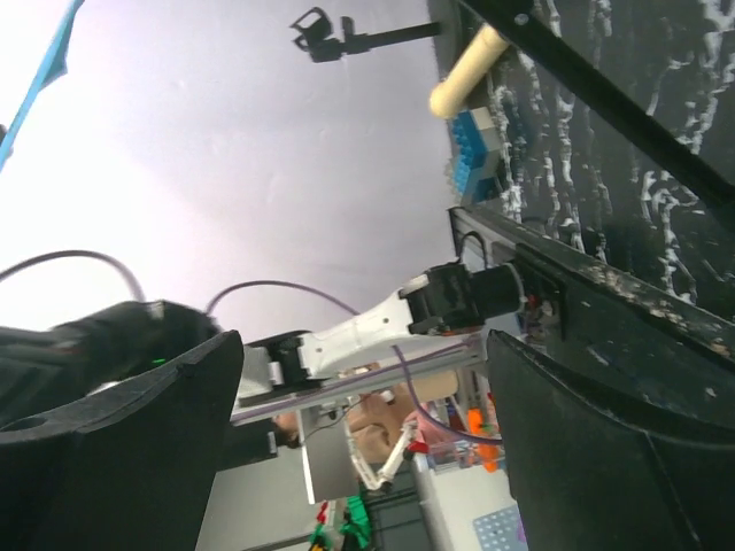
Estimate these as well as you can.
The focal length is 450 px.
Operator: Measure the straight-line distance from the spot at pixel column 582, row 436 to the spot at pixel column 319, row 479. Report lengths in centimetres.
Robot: 109.4cm
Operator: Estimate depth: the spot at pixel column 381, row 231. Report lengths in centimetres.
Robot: 85.3cm
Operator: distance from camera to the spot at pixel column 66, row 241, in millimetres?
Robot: 799mm
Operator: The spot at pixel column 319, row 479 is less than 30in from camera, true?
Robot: no
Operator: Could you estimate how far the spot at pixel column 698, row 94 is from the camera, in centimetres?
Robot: 24.6cm
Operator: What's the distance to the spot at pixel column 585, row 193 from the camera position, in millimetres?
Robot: 385mm
